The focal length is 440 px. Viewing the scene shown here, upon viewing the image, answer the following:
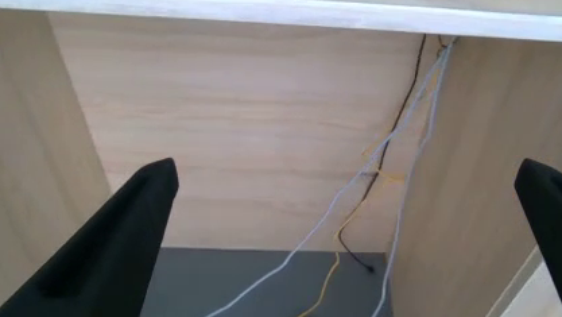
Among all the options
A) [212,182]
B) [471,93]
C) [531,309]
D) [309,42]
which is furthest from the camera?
[212,182]

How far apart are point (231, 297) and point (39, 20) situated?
767 mm

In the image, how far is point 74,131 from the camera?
3.202ft

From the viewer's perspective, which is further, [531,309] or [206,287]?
[206,287]

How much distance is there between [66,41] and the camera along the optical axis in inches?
35.44

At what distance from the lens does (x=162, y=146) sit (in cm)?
106.1

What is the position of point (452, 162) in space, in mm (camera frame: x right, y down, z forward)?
(318, 8, 798)

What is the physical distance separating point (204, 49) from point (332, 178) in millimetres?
433

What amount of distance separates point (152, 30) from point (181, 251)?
0.650 meters

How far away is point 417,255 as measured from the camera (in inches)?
38.14

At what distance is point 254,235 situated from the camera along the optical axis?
1261 mm

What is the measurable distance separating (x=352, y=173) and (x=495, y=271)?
508 millimetres

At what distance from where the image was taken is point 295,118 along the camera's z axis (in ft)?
3.229

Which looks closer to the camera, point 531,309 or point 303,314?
point 531,309

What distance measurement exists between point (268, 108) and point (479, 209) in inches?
19.24

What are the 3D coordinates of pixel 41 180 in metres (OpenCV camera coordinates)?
(-0.449, 0.043, 0.868)

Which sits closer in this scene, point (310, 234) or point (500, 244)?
point (500, 244)

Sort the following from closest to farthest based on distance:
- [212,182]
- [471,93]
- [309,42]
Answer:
[471,93]
[309,42]
[212,182]

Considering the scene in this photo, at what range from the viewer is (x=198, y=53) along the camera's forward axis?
0.898 metres

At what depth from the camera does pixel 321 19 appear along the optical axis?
0.985 ft

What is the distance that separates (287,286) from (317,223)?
0.193 m

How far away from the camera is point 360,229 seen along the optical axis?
3.991 ft

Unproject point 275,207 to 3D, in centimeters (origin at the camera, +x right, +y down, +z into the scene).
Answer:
(-1.2, 13.2, 117.8)
